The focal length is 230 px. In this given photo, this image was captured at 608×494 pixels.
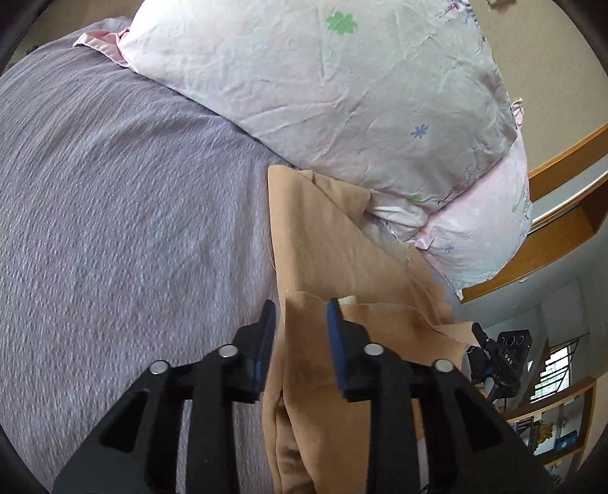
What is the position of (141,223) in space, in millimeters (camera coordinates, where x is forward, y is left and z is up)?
(114, 96, 14)

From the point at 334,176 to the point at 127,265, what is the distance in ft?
0.718

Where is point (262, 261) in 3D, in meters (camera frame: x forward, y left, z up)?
(0.172, 0.030, -0.011)

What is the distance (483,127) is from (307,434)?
1.223ft

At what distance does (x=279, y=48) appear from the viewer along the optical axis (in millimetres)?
132

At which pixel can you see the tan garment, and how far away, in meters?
(323, 273), 0.188 meters

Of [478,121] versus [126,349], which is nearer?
[126,349]

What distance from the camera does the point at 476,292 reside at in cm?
149.7

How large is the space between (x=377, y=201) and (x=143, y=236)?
10.98 inches

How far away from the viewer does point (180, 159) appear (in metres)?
0.149

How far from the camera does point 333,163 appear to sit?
9.22 inches

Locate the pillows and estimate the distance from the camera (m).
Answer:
(342, 106), 0.176 m

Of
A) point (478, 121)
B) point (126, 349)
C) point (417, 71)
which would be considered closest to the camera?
point (126, 349)

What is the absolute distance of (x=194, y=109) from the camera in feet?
0.550

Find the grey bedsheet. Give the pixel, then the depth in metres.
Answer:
(133,228), 0.109 metres

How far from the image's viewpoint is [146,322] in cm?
9.8

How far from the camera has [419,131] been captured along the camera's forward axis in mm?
206

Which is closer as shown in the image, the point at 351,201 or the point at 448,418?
the point at 448,418

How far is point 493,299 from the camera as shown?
1.570 metres

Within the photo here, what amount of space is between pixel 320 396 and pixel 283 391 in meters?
0.024
